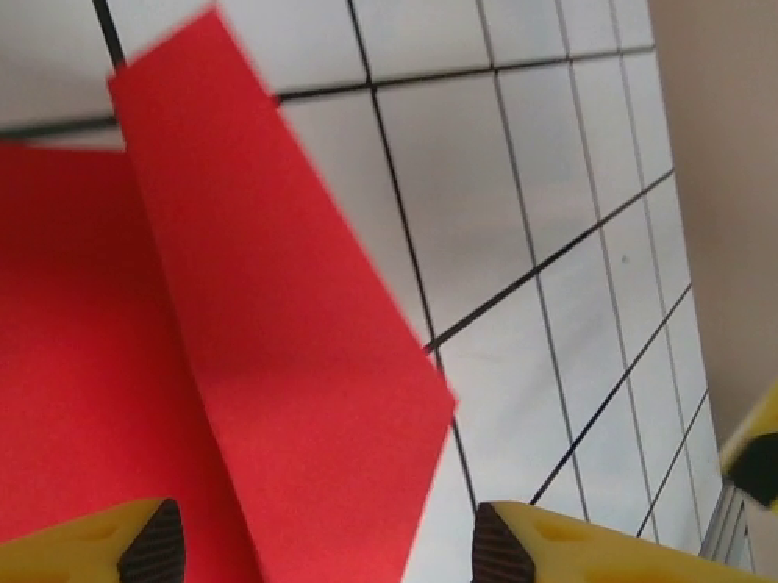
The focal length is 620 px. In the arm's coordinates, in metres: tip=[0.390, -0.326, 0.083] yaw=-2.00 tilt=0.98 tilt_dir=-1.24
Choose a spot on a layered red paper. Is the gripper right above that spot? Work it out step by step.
Layered red paper: at (66, 335)
Where the gripper would land: (101, 482)
Error right in the image ≈ -0.011 m
Error up in the image ≈ 0.033 m
Image right, in the arm's axes = (cos(yaw), sin(yaw)) = (cos(-2.00), sin(-2.00)) = (-0.416, -0.909)
Image up, in the arm's axes = (-sin(yaw), cos(yaw)) = (0.909, -0.416)
Move = error right · image right + error up · image up = -0.011 · (-0.416, -0.909) + 0.033 · (0.909, -0.416) = (0.035, -0.004) m
Target = tip + move = (0.390, -0.326) + (0.035, -0.004) = (0.425, -0.330) m
Distance to move = √(0.035² + (-0.004)²) = 0.035 m
Lined up (within 0.02 m)? 0.035 ≥ 0.02, so no
